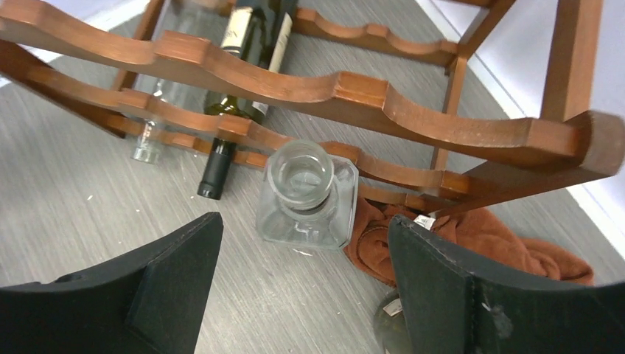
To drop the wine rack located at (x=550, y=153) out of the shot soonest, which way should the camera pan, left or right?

left

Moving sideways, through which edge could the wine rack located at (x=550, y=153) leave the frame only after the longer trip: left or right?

left

